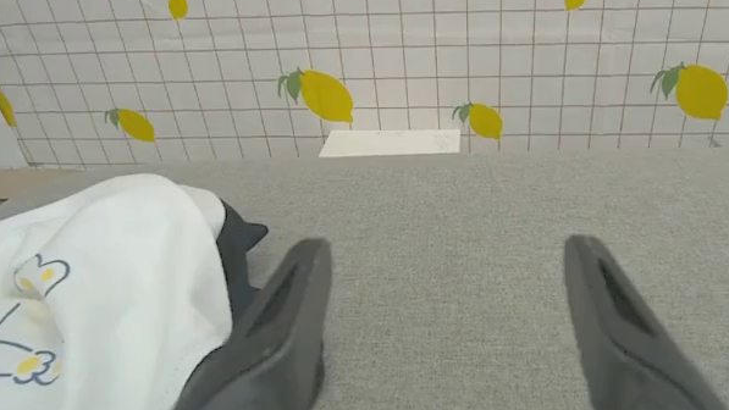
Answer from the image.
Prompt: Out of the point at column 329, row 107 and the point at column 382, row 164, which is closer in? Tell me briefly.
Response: the point at column 382, row 164

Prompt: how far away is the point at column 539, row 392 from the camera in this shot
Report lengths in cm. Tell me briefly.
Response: Looks like 25.2 centimeters.

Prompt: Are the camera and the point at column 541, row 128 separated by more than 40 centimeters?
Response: yes

